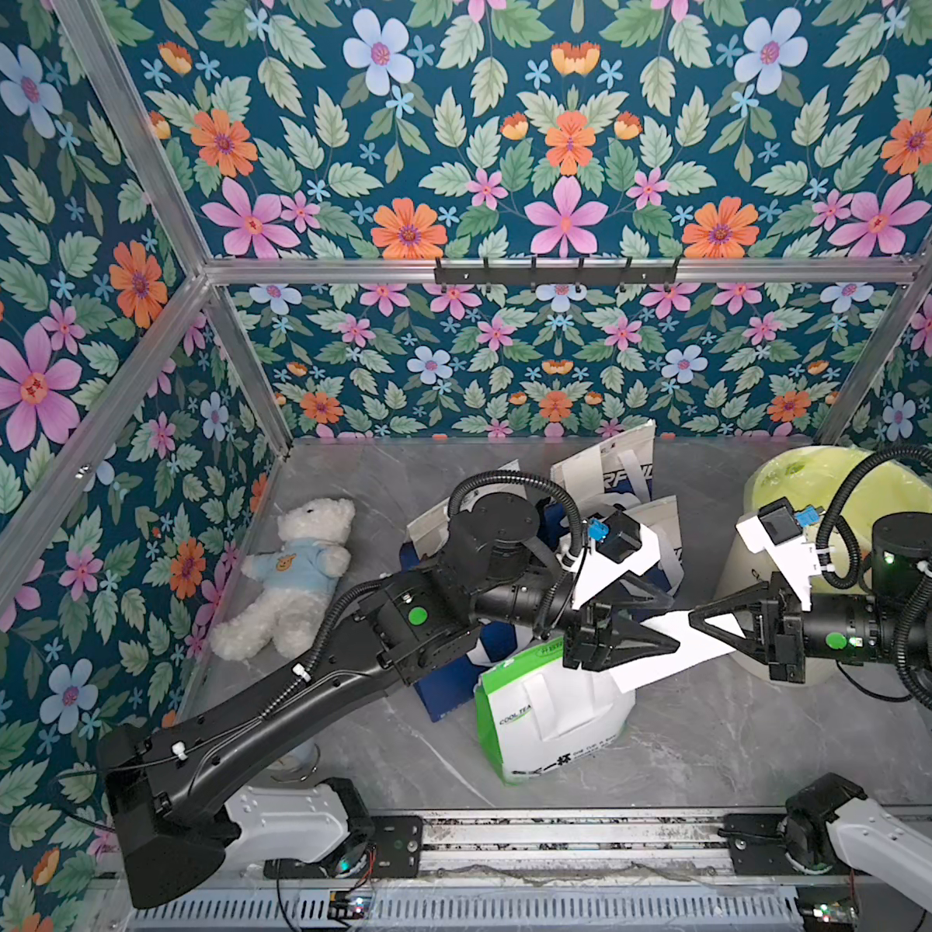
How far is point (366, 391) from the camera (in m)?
1.166
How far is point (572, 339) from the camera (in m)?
1.077
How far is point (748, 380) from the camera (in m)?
1.149
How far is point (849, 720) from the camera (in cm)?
86.0
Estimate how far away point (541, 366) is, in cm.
112.8
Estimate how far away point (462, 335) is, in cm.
106.4
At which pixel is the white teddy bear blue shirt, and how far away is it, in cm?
(296, 578), 94.2 cm
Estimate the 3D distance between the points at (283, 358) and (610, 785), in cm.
94.8
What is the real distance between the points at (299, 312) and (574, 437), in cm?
60.1
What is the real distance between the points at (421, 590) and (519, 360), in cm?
72.0
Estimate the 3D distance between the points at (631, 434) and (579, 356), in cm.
28.4
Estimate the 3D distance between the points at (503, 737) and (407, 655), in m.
0.307
